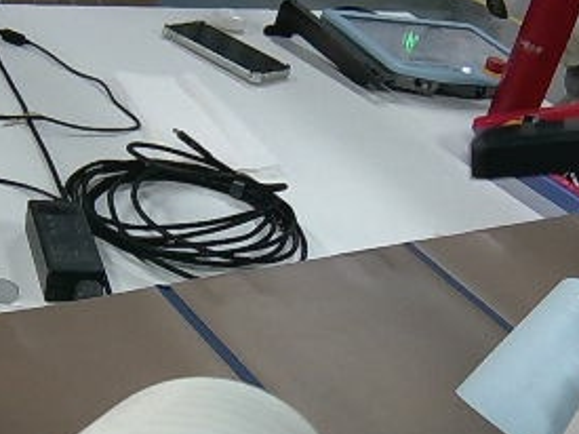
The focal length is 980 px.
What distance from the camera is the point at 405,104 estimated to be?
1.318m

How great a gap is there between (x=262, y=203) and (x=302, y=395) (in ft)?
1.219

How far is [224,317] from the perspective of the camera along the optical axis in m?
0.667

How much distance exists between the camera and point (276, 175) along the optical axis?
40.97 inches

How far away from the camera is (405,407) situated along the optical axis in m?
0.631

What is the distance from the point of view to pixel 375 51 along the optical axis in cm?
137.0

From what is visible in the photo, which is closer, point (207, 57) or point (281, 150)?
point (281, 150)

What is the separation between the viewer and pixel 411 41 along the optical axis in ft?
4.745

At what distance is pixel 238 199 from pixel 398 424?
1.314ft

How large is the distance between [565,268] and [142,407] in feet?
2.402

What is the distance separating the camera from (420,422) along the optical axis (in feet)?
2.038

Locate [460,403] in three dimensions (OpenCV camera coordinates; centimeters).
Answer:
(11.5, 12.5, 64.8)

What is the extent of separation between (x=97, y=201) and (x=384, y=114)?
490 millimetres

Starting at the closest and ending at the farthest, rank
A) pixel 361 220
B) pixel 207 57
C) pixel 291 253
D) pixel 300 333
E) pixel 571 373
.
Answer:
pixel 571 373 → pixel 300 333 → pixel 291 253 → pixel 361 220 → pixel 207 57

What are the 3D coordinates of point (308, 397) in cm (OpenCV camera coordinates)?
(1.2, 11.5, 61.5)

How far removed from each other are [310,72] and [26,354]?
2.681 ft

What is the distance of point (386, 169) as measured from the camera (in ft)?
3.714

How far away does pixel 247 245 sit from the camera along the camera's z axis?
0.885 metres

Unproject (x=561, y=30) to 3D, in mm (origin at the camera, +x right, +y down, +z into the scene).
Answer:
(346, -235, 1277)

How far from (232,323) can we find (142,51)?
0.658m

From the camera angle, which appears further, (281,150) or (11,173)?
(281,150)

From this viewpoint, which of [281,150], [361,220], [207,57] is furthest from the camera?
[207,57]

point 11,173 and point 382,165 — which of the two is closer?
point 11,173
